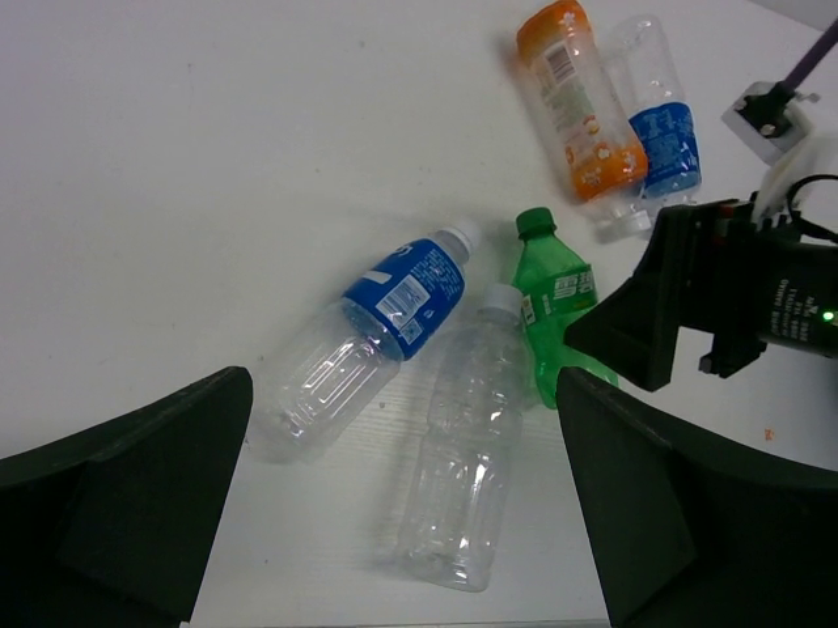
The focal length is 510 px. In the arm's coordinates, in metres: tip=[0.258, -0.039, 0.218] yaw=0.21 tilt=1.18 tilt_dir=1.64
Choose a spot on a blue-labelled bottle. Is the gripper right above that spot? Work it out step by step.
Blue-labelled bottle: pixel (318, 382)
Spot straight below the gripper: (314, 427)
Offset right in the picture ~ 0.001 m
Offset up in the picture ~ 0.030 m
Picture right, in the arm's axes = (cos(yaw), sin(yaw)) = (cos(0.21), sin(0.21)) = (0.978, 0.208)
Picture up, in the arm's axes = (-sin(yaw), cos(yaw)) = (-0.208, 0.978)
Move = offset right * picture right + offset up * picture up = 0.001 * (0.978, 0.208) + 0.030 * (-0.208, 0.978) = (-0.005, 0.030) m
Target = tip + move = (0.258, -0.039) + (-0.005, 0.030) = (0.253, -0.009) m
Distance to move = sqrt((-0.005)**2 + 0.030**2) = 0.030 m
Lined up (within 0.02 m)? 0.030 >= 0.02, so no
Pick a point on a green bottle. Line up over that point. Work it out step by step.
Green bottle: pixel (554, 278)
Spot straight below the gripper: (314, 427)
Offset right in the picture ~ 0.164 m
Offset up in the picture ~ 0.108 m
Picture right, in the arm's axes = (cos(yaw), sin(yaw)) = (cos(0.21), sin(0.21)) = (0.978, 0.208)
Picture up, in the arm's axes = (-sin(yaw), cos(yaw)) = (-0.208, 0.978)
Move = offset right * picture right + offset up * picture up = 0.164 * (0.978, 0.208) + 0.108 * (-0.208, 0.978) = (0.138, 0.140) m
Target = tip + move = (0.258, -0.039) + (0.138, 0.140) = (0.396, 0.101) m
Distance to move = sqrt(0.138**2 + 0.140**2) = 0.197 m
Already lined up (within 0.02 m)? 0.197 >= 0.02, so no
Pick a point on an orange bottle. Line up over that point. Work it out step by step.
Orange bottle: pixel (604, 149)
Spot straight below the gripper: (314, 427)
Offset right in the picture ~ 0.224 m
Offset up in the picture ~ 0.229 m
Picture right, in the arm's axes = (cos(yaw), sin(yaw)) = (cos(0.21), sin(0.21)) = (0.978, 0.208)
Picture up, in the arm's axes = (-sin(yaw), cos(yaw)) = (-0.208, 0.978)
Move = offset right * picture right + offset up * picture up = 0.224 * (0.978, 0.208) + 0.229 * (-0.208, 0.978) = (0.171, 0.271) m
Target = tip + move = (0.258, -0.039) + (0.171, 0.271) = (0.429, 0.232) m
Distance to move = sqrt(0.171**2 + 0.271**2) = 0.320 m
Already lined up (within 0.02 m)? 0.320 >= 0.02, so no
